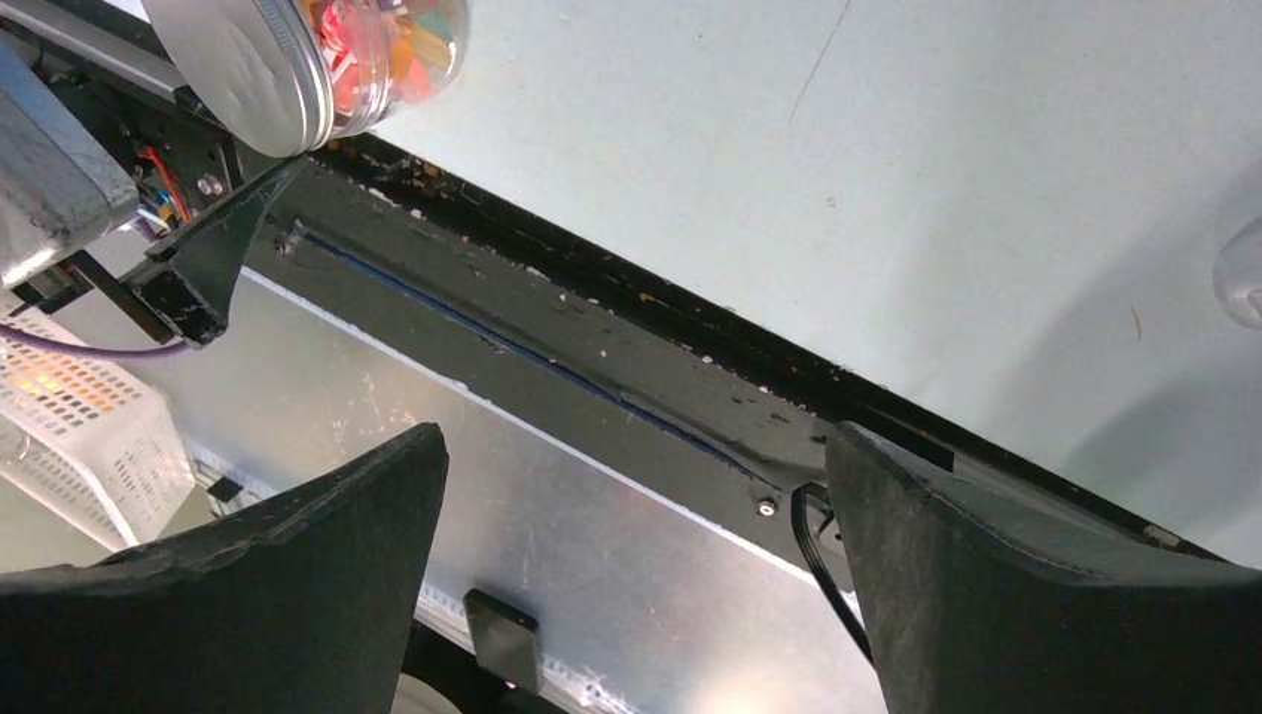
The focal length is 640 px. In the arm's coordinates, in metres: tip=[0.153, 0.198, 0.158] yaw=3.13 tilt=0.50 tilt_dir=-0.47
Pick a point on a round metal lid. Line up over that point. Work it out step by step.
Round metal lid: at (238, 43)
Spot straight below the gripper: (801, 189)
Error right in the picture ≈ -0.184 m
Error up in the picture ≈ 0.058 m
Picture right, in the arm's axes = (cos(yaw), sin(yaw)) = (cos(3.13), sin(3.13)) = (-1.000, 0.012)
Picture up, in the arm's axes = (-sin(yaw), cos(yaw)) = (-0.012, -1.000)
Move = error right × picture right + error up × picture up = -0.184 × (-1.000, 0.012) + 0.058 × (-0.012, -1.000) = (0.183, -0.060) m
New position = tip + move = (0.153, 0.198) + (0.183, -0.060) = (0.336, 0.138) m
Distance to move = √(0.183² + (-0.060)²) = 0.193 m
Lined up already (within 0.02 m)? 0.193 ≥ 0.02, so no
